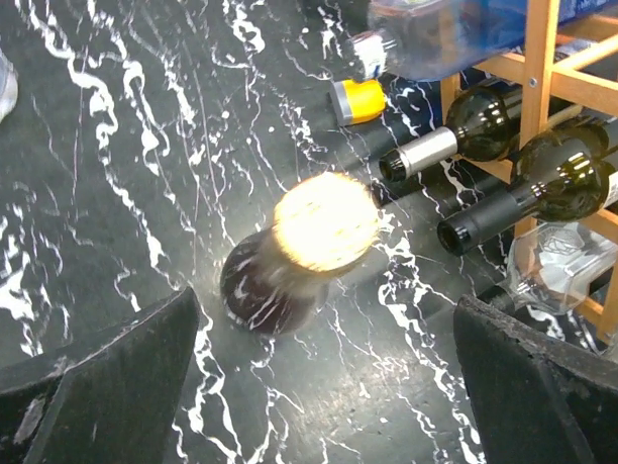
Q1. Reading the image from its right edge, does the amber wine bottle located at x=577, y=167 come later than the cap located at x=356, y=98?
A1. No

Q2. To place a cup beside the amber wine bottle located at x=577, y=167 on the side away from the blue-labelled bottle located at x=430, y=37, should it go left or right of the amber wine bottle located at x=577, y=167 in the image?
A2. Right

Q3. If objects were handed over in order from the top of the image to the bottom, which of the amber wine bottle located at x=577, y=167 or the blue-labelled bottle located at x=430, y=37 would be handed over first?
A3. The blue-labelled bottle

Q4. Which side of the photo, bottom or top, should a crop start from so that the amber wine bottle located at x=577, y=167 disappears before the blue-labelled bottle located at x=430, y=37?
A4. Bottom

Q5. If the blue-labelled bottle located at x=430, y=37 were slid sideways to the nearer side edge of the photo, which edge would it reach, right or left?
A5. Right

